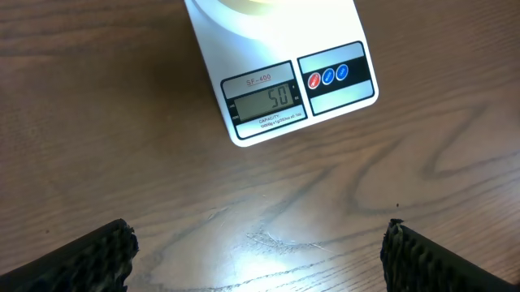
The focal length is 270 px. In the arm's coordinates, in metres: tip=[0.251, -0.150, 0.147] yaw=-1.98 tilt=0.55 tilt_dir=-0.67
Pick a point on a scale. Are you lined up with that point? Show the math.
Scale: pixel (284, 48)
Going straight down, the gripper lands at: (234, 193)
Offset right in the picture ≈ 0.042 m
Offset up in the picture ≈ 0.133 m
Picture right, in the arm's axes = (cos(yaw), sin(yaw)) = (cos(-1.98), sin(-1.98)) = (-0.398, -0.917)
Picture up, in the arm's axes = (-sin(yaw), cos(yaw)) = (0.917, -0.398)
Move = offset right * picture right + offset up * picture up = 0.042 * (-0.398, -0.917) + 0.133 * (0.917, -0.398) = (0.105, -0.091) m
Goal = tip + move = (0.251, -0.150) + (0.105, -0.091) = (0.356, -0.241) m
Distance to move = sqrt(0.105^2 + (-0.091)^2) = 0.139 m
Lined up (within 0.02 m)? 0.139 >= 0.02, so no
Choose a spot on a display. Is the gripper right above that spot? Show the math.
Display: pixel (271, 100)
Going straight down, the gripper lands at: (234, 193)
Offset right in the picture ≈ 0.031 m
Offset up in the picture ≈ 0.087 m
Picture right, in the arm's axes = (cos(yaw), sin(yaw)) = (cos(-1.98), sin(-1.98)) = (-0.398, -0.917)
Picture up, in the arm's axes = (-sin(yaw), cos(yaw)) = (0.917, -0.398)
Move = offset right * picture right + offset up * picture up = 0.031 * (-0.398, -0.917) + 0.087 * (0.917, -0.398) = (0.067, -0.063) m
Goal = tip + move = (0.251, -0.150) + (0.067, -0.063) = (0.318, -0.213) m
Distance to move = sqrt(0.067^2 + (-0.063)^2) = 0.092 m
Lined up (within 0.02 m)? 0.092 >= 0.02, so no
